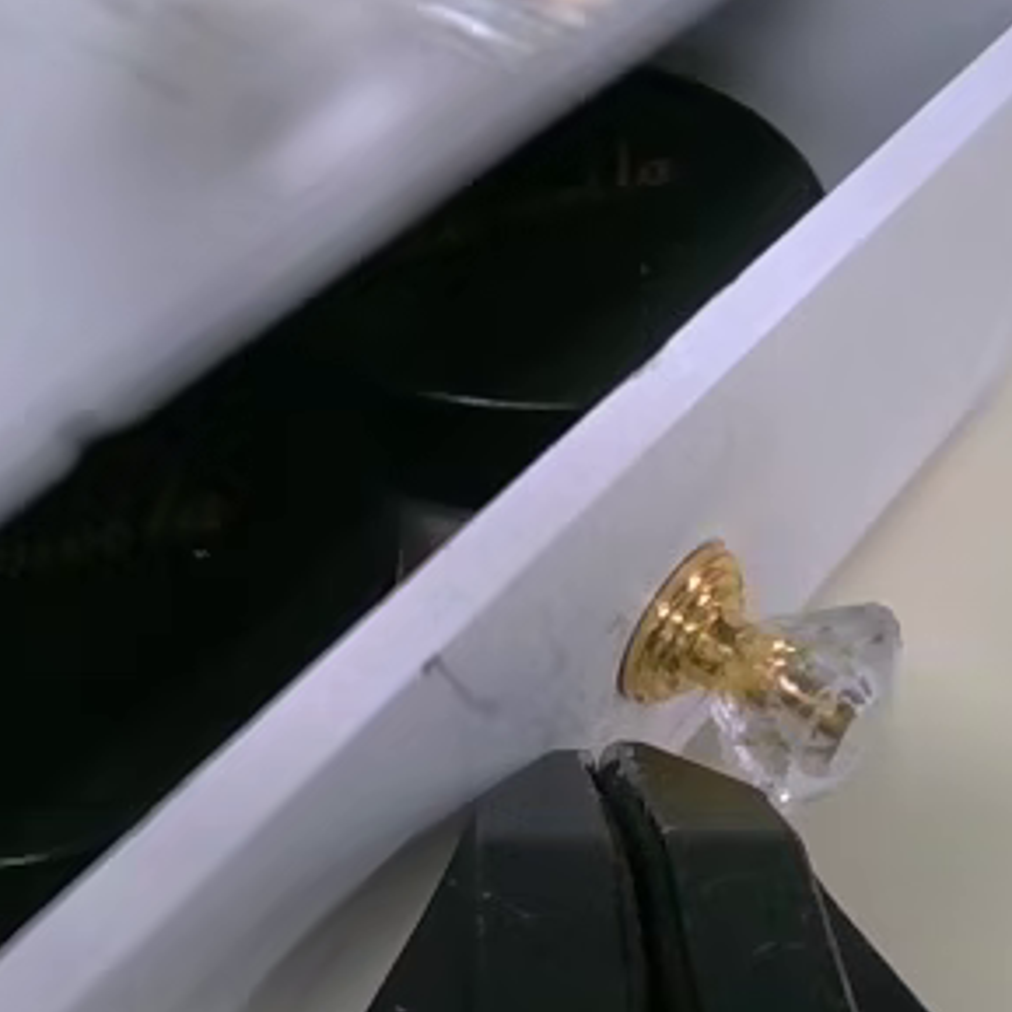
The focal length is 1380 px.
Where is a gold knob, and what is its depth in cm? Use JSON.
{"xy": [796, 681], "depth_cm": 9.8}
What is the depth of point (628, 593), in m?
0.095
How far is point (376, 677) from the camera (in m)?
0.076
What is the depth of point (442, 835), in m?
0.090
